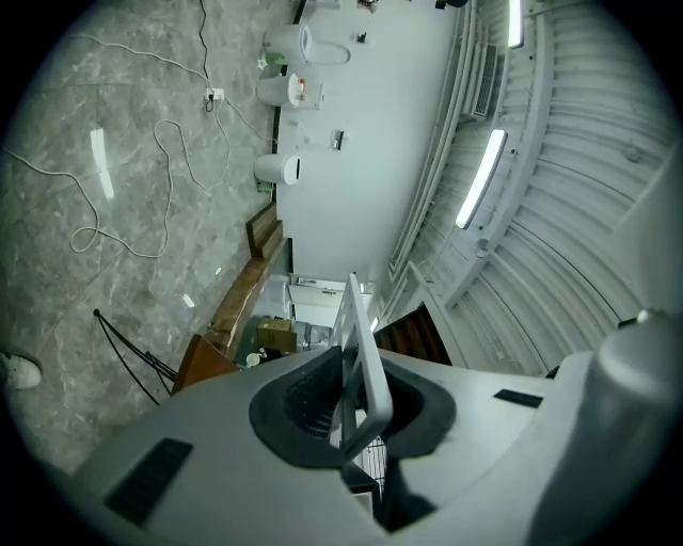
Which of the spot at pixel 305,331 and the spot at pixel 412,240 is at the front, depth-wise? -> The spot at pixel 305,331.
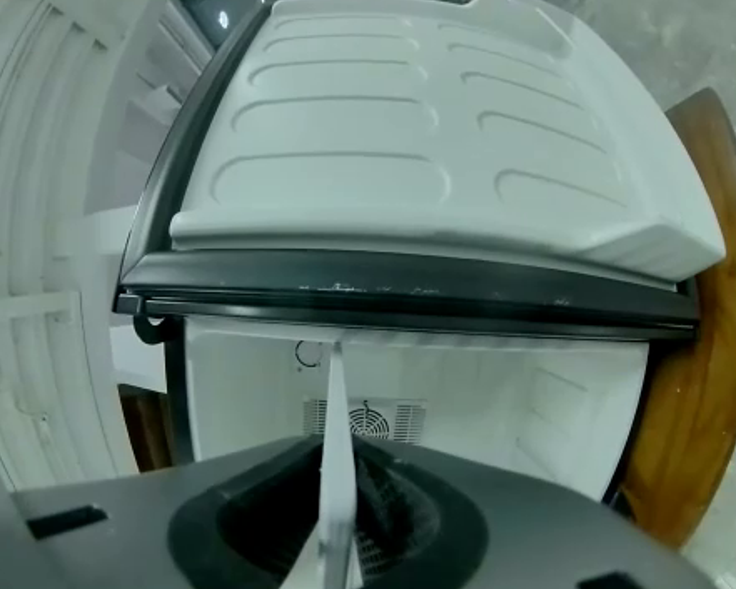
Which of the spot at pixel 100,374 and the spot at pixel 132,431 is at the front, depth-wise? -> The spot at pixel 100,374.
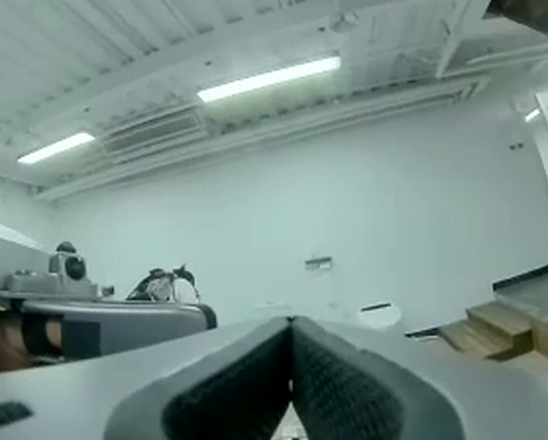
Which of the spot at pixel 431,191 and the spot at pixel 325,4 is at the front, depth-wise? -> The spot at pixel 325,4.
